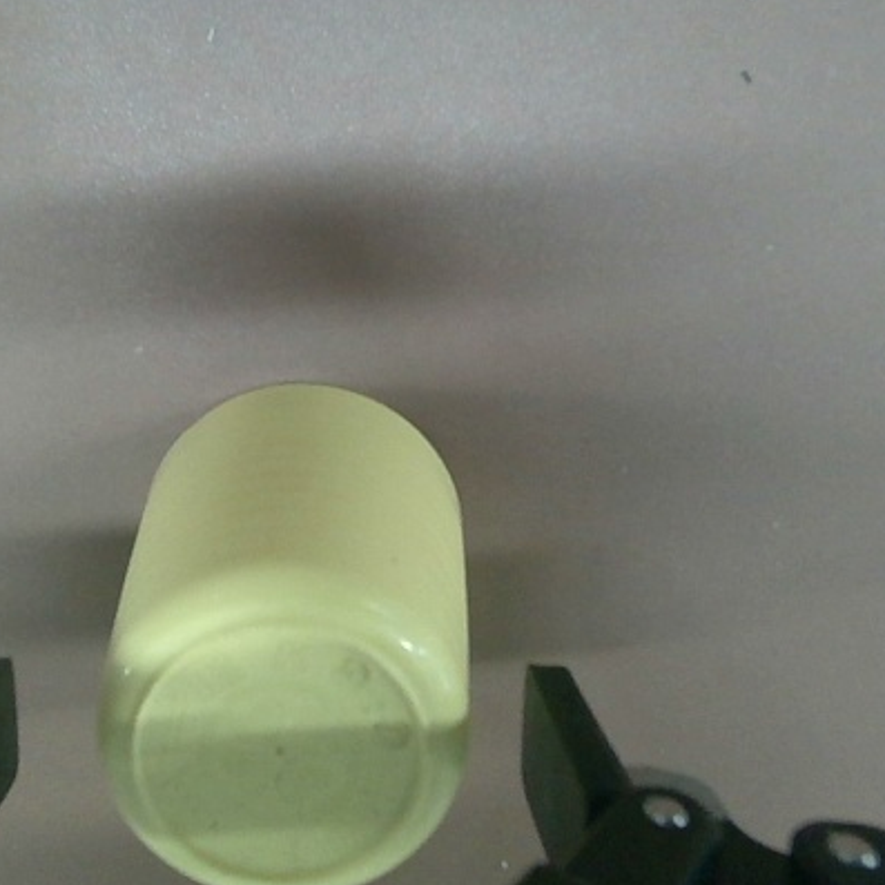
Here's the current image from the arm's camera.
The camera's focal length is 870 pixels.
1. How far is the fingertip position from the yellow cup? (Unit: cm)
4.8 centimeters
